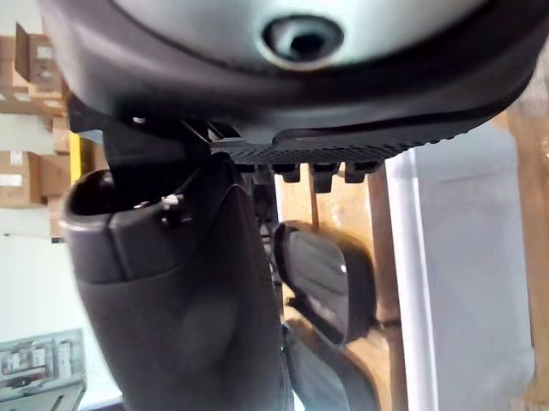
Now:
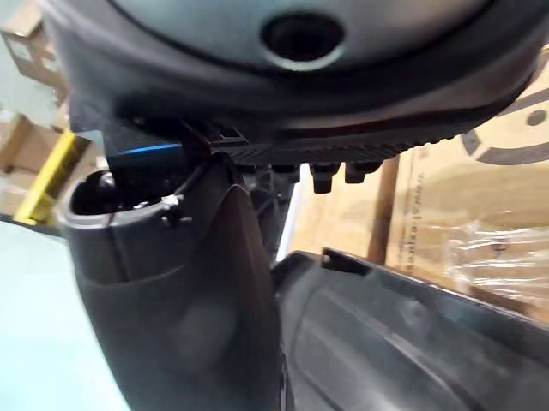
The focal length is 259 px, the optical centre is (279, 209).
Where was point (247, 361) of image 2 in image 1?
on the gripper
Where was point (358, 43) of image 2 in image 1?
on the gripper
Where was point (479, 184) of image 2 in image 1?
hidden
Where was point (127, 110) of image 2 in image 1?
on the gripper
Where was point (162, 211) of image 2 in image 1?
on the gripper
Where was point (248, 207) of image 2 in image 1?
on the gripper
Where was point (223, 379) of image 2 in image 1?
on the gripper
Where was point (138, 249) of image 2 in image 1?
on the gripper
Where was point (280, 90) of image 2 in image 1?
on the gripper
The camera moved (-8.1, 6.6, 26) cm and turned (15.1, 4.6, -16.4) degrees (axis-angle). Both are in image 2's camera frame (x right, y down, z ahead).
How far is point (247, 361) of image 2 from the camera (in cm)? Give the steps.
Same point in image 1: it moves with the camera, so can't triangulate
Depth by eye ≈ 6.7 cm
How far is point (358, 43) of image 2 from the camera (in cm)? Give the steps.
Same point in image 1: it moves with the camera, so can't triangulate
Depth by eye ≈ 4.2 cm
